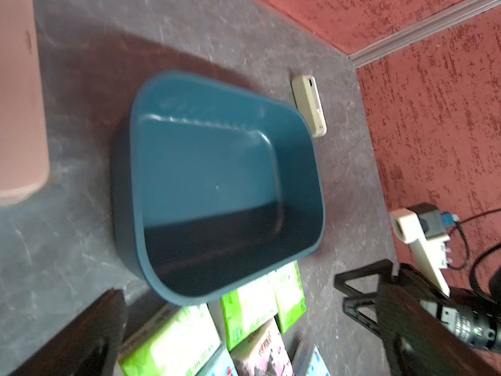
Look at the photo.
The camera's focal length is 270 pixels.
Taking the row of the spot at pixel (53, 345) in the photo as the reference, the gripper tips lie above it.
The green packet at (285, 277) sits 0.239 m from the gripper's fingertips.
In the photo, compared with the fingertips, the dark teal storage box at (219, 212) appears higher.
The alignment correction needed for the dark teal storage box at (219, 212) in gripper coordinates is 0.035 m left and 0.100 m down.
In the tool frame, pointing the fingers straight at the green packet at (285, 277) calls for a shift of 0.039 m right and 0.178 m down.
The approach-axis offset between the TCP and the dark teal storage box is 0.169 m.
